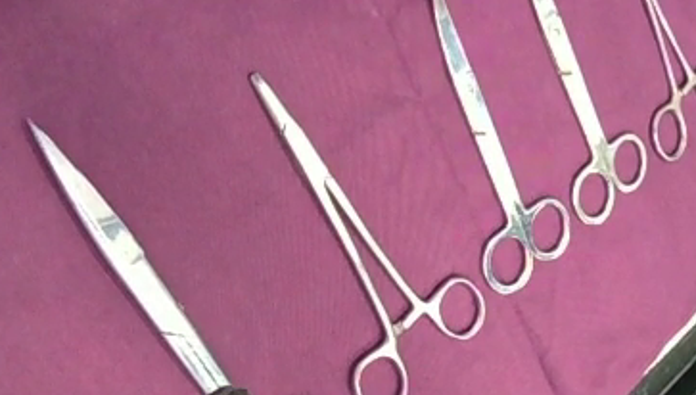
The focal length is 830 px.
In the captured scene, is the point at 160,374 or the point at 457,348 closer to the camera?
the point at 160,374

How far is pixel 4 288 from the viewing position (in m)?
0.260

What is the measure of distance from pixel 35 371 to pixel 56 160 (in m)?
0.065

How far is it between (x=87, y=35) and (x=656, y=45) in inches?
10.12

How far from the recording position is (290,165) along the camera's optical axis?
302mm

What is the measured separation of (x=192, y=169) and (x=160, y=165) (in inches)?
0.42

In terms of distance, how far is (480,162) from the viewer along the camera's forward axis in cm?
34.4

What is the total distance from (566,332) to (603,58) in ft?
0.418

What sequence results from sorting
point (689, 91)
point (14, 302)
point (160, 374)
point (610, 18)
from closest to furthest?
1. point (14, 302)
2. point (160, 374)
3. point (610, 18)
4. point (689, 91)

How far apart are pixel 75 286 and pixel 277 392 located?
81mm

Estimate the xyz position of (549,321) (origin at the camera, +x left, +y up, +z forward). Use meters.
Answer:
(-0.093, -0.057, 0.372)

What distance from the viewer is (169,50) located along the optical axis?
0.278 metres

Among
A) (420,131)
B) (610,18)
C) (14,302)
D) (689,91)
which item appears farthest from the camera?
(689,91)

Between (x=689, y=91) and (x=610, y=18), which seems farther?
(x=689, y=91)

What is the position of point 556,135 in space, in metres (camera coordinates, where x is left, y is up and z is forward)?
(-0.093, 0.028, 0.364)

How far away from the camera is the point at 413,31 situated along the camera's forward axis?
0.322 meters

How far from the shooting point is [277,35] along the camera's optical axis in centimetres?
29.6

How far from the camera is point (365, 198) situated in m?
0.318

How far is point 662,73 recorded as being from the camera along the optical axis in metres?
0.395

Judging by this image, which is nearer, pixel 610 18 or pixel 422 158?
pixel 422 158

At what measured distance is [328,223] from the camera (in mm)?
311

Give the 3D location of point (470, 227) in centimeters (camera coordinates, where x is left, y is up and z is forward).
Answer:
(-5.2, -1.2, 34.5)

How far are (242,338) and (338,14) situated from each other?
0.119 meters
